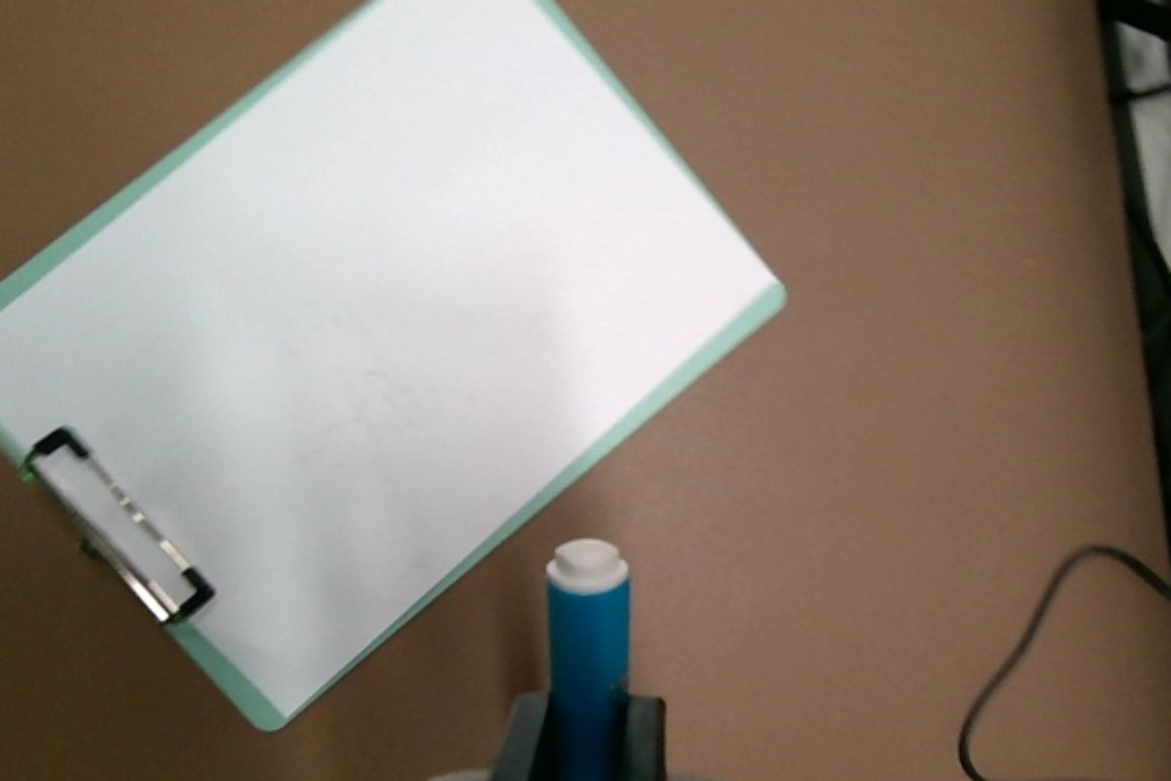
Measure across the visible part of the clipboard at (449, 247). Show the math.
Real span ≈ 28.5 cm
Edges: (135, 509), (629, 97)
Apparent span = √((629 - 135)² + (509 - 97)²) = 643 px
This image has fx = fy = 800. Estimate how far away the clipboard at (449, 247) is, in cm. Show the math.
Depth = focal length × real span / apparent span = 800 × 28.5 / 643 = 35.5 cm
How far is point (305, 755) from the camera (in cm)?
35.2
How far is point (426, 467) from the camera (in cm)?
35.5
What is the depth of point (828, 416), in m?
0.38
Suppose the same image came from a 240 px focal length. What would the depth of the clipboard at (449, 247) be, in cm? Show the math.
Depth = focal length × real span / apparent span = 240 × 28.5 / 643 = 10.6 cm
